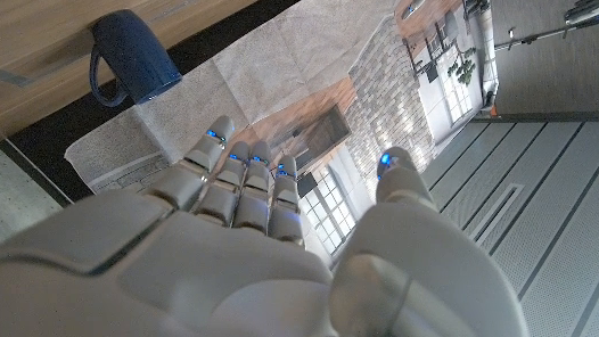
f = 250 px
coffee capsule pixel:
Not in view
distance camera to the point at [491, 189]:
177 centimetres
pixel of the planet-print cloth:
Not in view
the point at [347, 153] distance to camera:
93 centimetres
